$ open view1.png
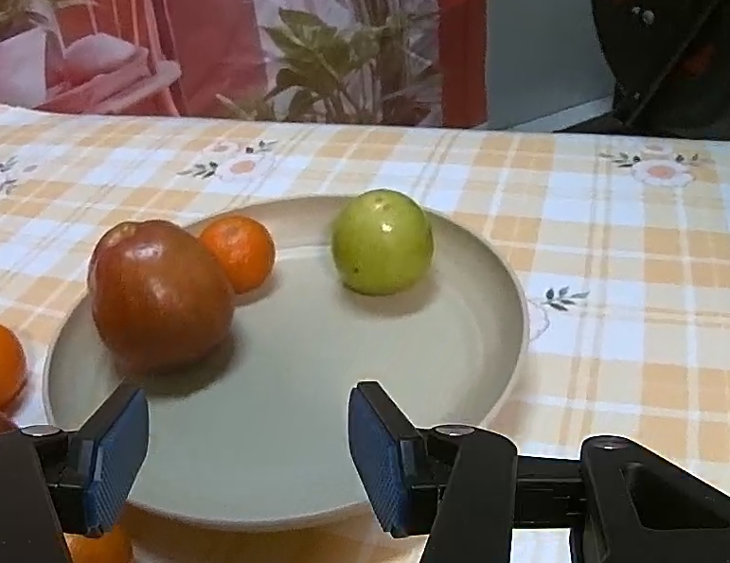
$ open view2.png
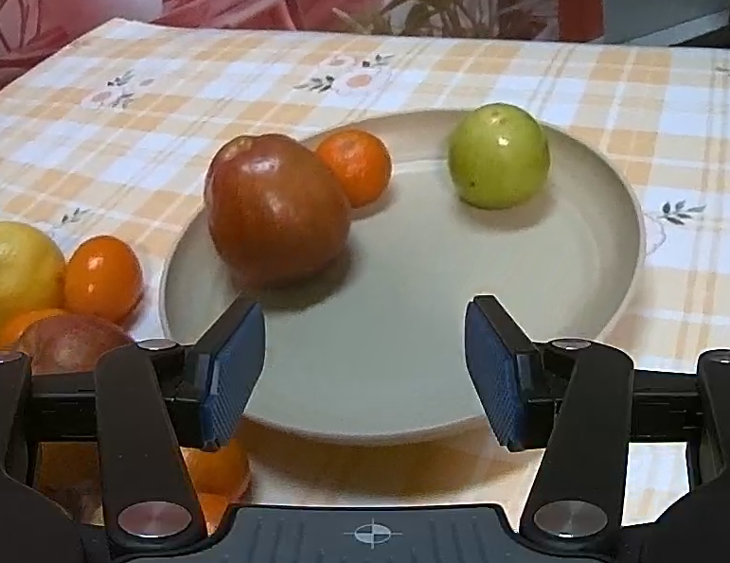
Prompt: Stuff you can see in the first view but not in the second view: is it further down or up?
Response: Up.

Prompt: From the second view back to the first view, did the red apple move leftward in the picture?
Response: Yes.

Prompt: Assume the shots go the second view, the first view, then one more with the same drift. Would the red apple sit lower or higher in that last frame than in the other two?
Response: Lower.

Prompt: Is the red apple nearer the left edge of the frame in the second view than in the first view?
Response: No.

